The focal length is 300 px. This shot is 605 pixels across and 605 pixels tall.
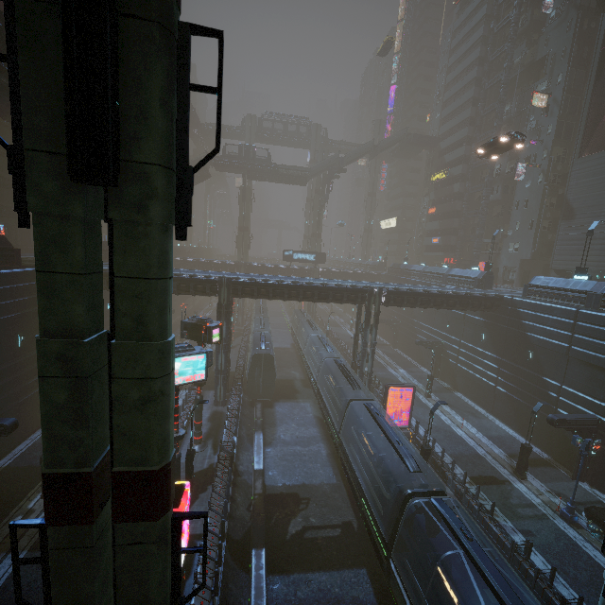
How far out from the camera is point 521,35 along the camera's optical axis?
4453cm

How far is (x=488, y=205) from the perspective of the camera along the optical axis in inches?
1976

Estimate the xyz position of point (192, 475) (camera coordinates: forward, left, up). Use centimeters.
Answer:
(1770, 645, -1015)

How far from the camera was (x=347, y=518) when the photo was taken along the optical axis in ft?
59.9

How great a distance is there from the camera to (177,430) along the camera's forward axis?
49.5 feet

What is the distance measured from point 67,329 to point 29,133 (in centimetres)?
302

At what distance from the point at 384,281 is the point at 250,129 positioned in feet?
155

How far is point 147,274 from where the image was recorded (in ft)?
16.8

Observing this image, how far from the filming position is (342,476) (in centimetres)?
2167

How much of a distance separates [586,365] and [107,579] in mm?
29339

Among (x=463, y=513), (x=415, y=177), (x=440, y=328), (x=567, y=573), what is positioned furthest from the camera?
(x=415, y=177)

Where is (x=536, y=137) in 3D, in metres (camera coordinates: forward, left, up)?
(41.12, -31.81, 22.43)

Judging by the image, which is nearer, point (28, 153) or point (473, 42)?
point (28, 153)

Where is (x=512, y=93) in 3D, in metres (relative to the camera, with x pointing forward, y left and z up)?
(48.47, -33.70, 33.55)

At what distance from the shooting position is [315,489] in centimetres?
2033

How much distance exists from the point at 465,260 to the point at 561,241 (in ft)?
52.5

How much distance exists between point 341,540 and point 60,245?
63.9 ft

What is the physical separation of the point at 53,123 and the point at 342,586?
19.9 meters

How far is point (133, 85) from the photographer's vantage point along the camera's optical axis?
4.59m

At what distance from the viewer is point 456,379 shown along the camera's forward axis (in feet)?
118

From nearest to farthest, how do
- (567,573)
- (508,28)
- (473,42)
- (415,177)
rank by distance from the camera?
1. (567,573)
2. (508,28)
3. (473,42)
4. (415,177)

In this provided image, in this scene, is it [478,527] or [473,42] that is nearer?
[478,527]

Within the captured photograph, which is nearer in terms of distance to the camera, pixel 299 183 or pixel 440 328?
pixel 440 328
